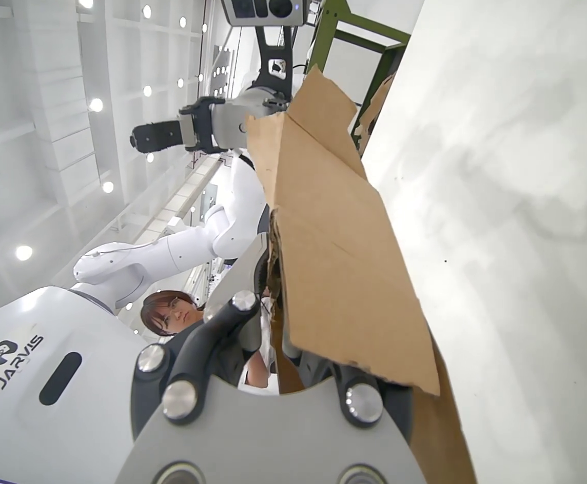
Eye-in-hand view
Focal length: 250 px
viewer distance to the spot at pixel (186, 321) - 3.2 ft
the spot at pixel (59, 230) or the spot at pixel (476, 260) farther away - The spot at pixel (59, 230)
estimated depth of the spot at pixel (134, 122) - 15.1 ft
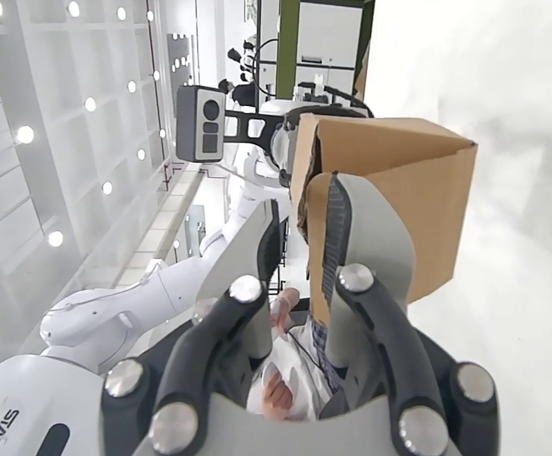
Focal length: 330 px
viewer distance to the spot at pixel (397, 173) - 0.5 ft
the spot at pixel (184, 41) or the spot at pixel (90, 5) farther away - The spot at pixel (184, 41)
estimated depth of the spot at pixel (13, 223) - 14.4 ft
